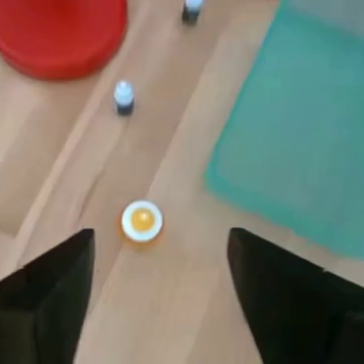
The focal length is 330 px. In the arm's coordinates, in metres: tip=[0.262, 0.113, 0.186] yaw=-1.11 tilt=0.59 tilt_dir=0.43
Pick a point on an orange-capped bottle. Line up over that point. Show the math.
Orange-capped bottle: pixel (141, 220)
Going straight down, the gripper lands at: (143, 258)
Error right in the picture ≈ -0.002 m
Error up in the picture ≈ 0.032 m
Picture right, in the arm's axes = (cos(yaw), sin(yaw)) = (cos(-1.11), sin(-1.11)) = (0.445, -0.896)
Picture up, in the arm's axes = (-sin(yaw), cos(yaw)) = (0.896, 0.445)
Move = error right × picture right + error up × picture up = -0.002 × (0.445, -0.896) + 0.032 × (0.896, 0.445) = (0.028, 0.016) m
New position = tip + move = (0.262, 0.113) + (0.028, 0.016) = (0.290, 0.129) m
Length of the move = √(0.028² + 0.016²) = 0.032 m
Already lined up (within 0.02 m)? 0.032 ≥ 0.02, so no
